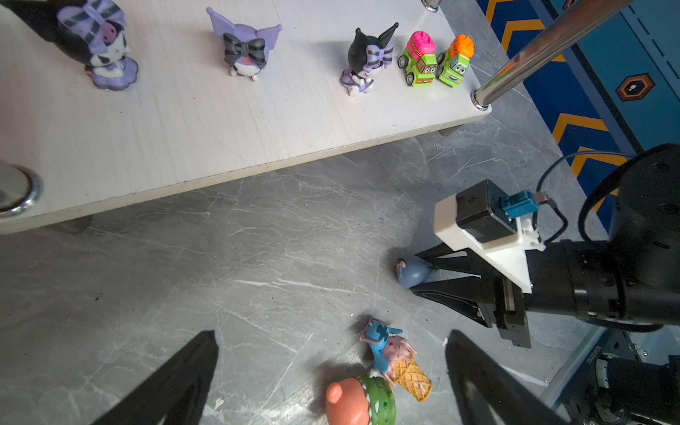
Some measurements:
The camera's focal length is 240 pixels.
How far would I have to move to get from the pink car at (417, 53) to point (334, 347) in a straight line?
A. 31 cm B. 65 cm
A.
Pick the nearer of point (74, 140) and point (210, 212).
A. point (74, 140) B. point (210, 212)
A.
Which object, point (600, 130) or the pink car at (417, 53), has more distance to the camera?
A. the pink car at (417, 53) B. point (600, 130)
B.
Camera distance of point (200, 360)?
A. 36 cm B. 76 cm C. 17 cm D. 8 cm
D.
Camera distance of point (405, 153)?
A. 19 cm B. 10 cm C. 35 cm D. 64 cm
C.
